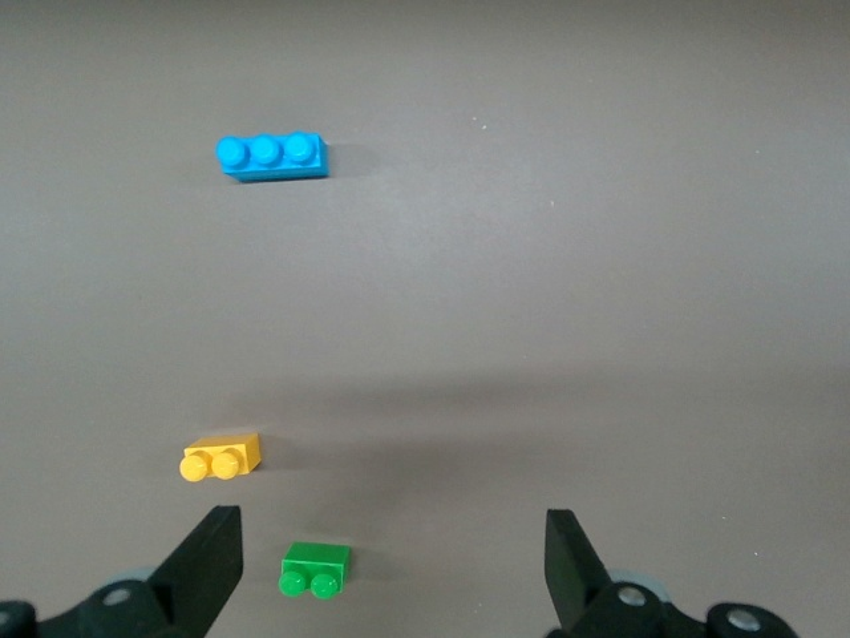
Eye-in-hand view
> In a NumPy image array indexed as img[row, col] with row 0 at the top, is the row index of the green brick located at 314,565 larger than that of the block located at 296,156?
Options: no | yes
yes
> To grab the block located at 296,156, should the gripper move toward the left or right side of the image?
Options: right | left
left
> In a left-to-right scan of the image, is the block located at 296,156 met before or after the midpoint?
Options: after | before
before
